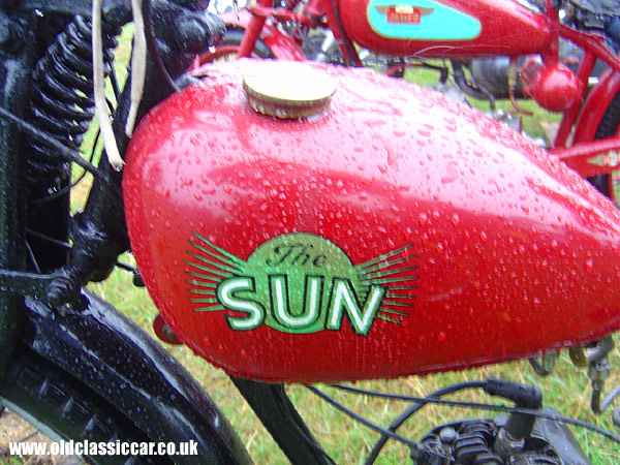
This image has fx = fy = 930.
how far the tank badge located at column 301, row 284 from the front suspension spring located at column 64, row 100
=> My estimate is 24.9 centimetres.
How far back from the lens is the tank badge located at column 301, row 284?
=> It's about 63.6 centimetres away.
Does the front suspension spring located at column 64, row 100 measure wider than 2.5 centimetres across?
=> yes
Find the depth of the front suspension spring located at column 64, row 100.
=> Around 72.7 centimetres.
